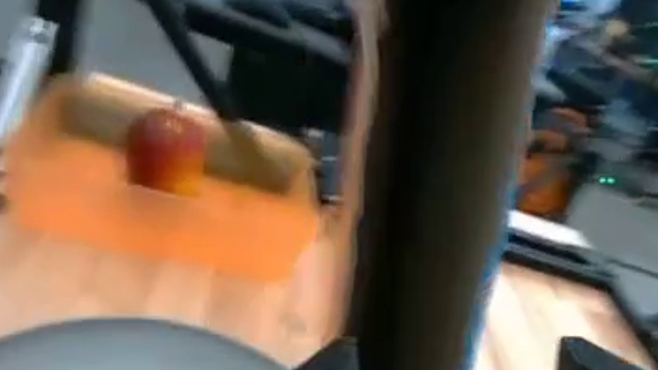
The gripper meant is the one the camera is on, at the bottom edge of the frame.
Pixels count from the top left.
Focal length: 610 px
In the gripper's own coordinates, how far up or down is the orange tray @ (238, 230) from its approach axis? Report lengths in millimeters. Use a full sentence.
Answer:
The up/down offset of the orange tray @ (238, 230) from the tool axis, in gripper coordinates, is 107 mm down.
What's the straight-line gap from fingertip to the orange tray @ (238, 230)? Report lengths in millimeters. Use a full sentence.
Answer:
Measured from the fingertips, the orange tray is 444 mm away.
